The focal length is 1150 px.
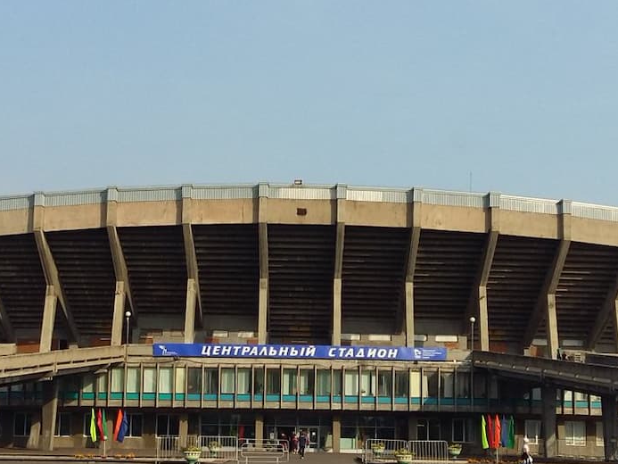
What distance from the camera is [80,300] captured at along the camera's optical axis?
256ft

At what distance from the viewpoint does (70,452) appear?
6450 centimetres

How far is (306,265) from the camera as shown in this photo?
2898 inches

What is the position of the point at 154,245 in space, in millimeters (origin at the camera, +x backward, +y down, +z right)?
(-71643, 876, -9643)

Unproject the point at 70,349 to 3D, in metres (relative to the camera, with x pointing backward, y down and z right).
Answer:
(-67.78, 6.96, -14.12)

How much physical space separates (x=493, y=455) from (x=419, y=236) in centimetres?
1382

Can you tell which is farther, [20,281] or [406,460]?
[20,281]

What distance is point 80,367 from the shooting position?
66202 millimetres

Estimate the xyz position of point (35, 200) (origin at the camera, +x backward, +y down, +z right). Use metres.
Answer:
(-70.57, -1.93, -16.84)

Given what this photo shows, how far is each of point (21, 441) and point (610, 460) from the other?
36.8 metres

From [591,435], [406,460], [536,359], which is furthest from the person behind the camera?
[591,435]

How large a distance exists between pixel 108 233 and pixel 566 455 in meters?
30.9

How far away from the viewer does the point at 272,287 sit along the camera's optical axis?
251 ft

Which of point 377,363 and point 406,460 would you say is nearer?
point 406,460

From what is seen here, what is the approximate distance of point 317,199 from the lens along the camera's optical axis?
2725 inches

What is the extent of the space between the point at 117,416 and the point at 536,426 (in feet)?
86.9

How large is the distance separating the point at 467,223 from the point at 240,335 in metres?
18.0

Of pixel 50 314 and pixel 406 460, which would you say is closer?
pixel 406 460

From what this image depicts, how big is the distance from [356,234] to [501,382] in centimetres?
1308

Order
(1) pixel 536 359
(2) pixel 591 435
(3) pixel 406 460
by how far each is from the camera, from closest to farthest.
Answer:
(3) pixel 406 460, (1) pixel 536 359, (2) pixel 591 435

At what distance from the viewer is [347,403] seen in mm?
70501

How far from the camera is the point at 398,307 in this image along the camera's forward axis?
257ft

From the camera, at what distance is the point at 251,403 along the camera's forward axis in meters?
69.9
